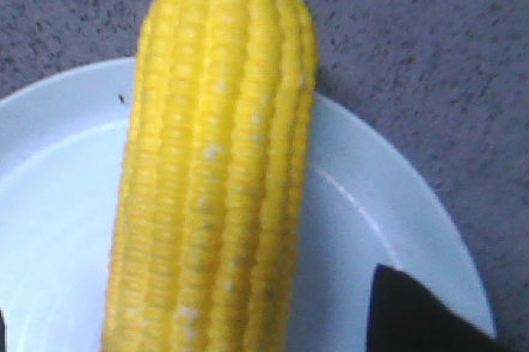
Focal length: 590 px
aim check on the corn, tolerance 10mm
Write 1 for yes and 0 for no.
0

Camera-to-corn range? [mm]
Maybe 134mm.

